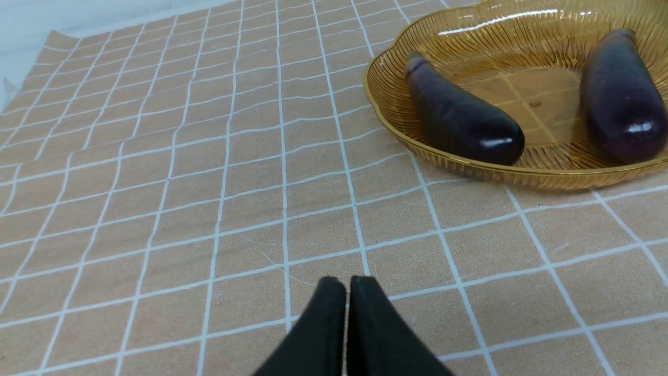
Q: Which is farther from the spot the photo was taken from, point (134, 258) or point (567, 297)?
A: point (134, 258)
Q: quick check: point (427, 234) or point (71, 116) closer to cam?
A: point (427, 234)
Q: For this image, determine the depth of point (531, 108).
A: 35.4 cm
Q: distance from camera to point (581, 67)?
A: 37.7 cm
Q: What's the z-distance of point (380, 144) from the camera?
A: 36.0 cm
